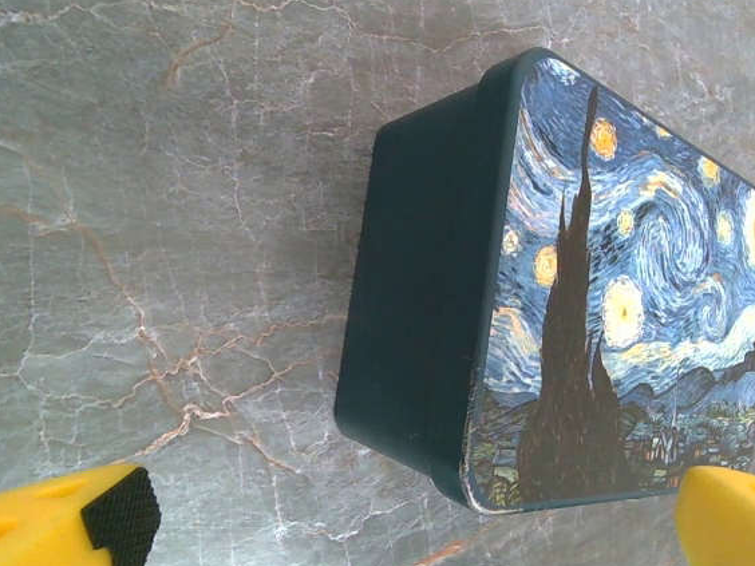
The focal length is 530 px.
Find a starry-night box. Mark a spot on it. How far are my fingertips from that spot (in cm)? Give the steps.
Where the fingertips would meet: pixel (413, 490), depth ≈ 9.4 cm
Starry-night box: pixel (554, 333), depth ≈ 14.9 cm
Forward = object depth - fingertip depth = 14.9 - 9.4 = 5.5 cm
Right of the fingertips ≈ 4.1 cm
Down from the fingertips ≈ -2.4 cm
Distance = √(forward² + right² + down²) = √(5.5² + 4.1² + (-2.4)²) = 7.3 cm
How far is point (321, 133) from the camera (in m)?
0.187
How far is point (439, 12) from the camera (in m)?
0.217
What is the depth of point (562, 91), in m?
0.148
